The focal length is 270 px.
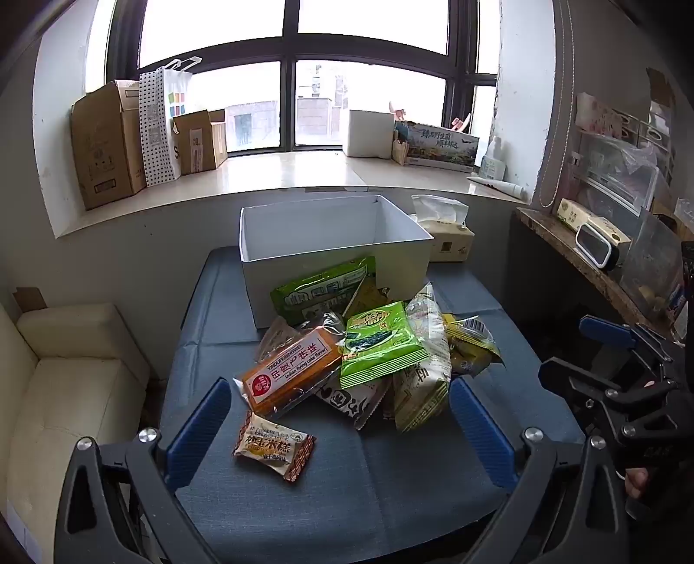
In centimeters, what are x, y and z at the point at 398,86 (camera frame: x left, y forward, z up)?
(-23.7, 84.9, 91.1)

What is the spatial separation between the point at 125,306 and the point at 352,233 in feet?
2.325

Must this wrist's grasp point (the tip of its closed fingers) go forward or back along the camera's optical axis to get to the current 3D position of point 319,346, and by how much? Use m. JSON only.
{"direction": "forward", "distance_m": 0.178}

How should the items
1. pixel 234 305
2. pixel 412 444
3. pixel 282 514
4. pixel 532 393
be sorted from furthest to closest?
pixel 234 305 → pixel 532 393 → pixel 412 444 → pixel 282 514

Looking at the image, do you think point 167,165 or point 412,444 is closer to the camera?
point 412,444

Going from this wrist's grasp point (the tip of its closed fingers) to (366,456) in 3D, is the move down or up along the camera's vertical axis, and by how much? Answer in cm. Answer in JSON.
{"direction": "down", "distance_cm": 13.6}

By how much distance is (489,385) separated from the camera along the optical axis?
32.5 cm

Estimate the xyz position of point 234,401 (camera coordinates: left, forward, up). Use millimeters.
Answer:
(135, 297, -125)

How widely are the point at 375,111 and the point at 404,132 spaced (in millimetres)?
125

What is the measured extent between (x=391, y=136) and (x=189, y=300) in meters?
0.850

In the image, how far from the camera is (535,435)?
0.205 feet

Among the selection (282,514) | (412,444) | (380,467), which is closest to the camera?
(282,514)

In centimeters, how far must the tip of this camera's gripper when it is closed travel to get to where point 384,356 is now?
10.5

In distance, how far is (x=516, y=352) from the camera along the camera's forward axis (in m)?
0.373

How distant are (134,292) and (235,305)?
449 millimetres

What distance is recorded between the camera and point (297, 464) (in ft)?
0.777

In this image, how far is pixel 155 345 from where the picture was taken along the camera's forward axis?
0.735 m

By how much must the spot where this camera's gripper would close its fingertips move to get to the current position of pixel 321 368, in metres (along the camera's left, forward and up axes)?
(0.024, 0.164, -0.042)

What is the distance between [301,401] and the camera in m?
0.306

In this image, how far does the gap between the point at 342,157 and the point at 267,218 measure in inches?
20.43

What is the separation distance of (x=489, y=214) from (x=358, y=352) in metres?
0.645

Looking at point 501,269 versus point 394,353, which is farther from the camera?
point 501,269

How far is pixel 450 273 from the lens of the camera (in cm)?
53.7

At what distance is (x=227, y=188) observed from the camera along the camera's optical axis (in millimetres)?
543

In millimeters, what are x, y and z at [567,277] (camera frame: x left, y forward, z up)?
(-1056, 923, 107)

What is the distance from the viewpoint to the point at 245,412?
0.942 feet
